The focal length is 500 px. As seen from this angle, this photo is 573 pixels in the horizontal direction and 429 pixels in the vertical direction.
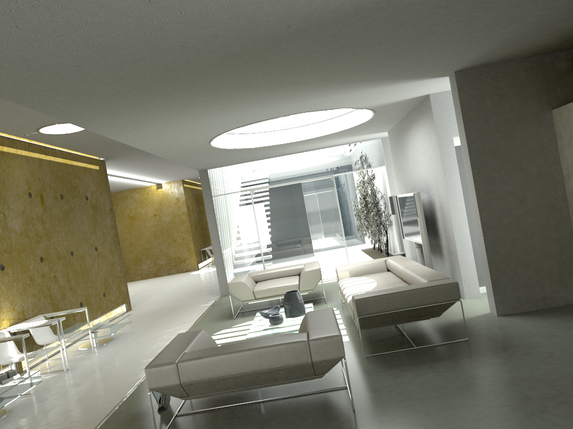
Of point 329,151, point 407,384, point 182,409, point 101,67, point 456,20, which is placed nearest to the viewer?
point 101,67

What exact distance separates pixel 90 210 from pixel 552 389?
850cm

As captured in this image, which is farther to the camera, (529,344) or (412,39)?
(529,344)

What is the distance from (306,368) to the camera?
3.66m

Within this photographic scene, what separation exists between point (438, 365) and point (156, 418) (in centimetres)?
243

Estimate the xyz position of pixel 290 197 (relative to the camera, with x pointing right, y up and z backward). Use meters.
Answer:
(0.08, 0.36, -10.42)

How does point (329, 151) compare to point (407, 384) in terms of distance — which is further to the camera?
point (329, 151)

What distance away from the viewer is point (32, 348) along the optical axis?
6922 mm

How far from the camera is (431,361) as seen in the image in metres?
4.37

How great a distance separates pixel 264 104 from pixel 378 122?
331 centimetres

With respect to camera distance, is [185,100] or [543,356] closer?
[543,356]

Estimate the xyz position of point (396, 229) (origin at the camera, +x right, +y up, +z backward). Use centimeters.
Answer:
(200, -28, -902)

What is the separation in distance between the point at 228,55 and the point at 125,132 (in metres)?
2.40

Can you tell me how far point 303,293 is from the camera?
7.73 metres

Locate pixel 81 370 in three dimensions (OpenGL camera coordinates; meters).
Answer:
(-2.59, -1.97, -6.27)

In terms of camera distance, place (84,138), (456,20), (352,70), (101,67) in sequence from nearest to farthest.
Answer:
(101,67)
(456,20)
(352,70)
(84,138)

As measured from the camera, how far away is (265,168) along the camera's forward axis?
34.4 ft

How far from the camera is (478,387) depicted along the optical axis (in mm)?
3652

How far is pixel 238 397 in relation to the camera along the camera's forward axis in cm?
430

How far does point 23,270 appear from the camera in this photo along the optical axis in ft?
23.1

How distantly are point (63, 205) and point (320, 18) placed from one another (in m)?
6.86

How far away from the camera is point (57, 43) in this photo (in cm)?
284

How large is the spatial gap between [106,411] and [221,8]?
3.69 m
